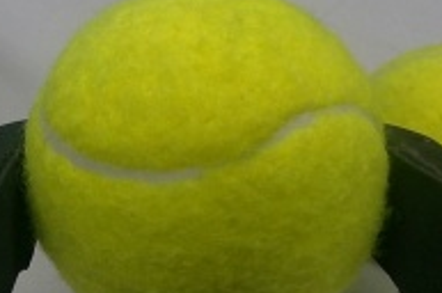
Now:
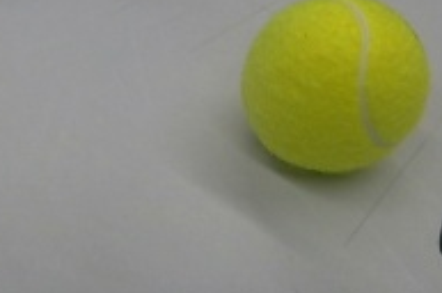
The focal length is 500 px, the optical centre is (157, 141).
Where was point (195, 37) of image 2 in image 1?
hidden
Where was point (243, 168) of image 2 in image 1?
hidden
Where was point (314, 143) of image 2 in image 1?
out of view
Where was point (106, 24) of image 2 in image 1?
hidden
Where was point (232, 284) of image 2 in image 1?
out of view
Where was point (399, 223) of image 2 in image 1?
out of view
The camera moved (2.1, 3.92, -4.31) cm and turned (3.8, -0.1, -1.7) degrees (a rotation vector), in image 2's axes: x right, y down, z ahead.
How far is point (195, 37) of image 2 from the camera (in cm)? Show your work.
In image 1: hidden, so can't triangulate
Depth ≈ 27.6 cm
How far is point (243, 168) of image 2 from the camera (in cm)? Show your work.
In image 1: hidden, so can't triangulate
Depth ≈ 19.9 cm
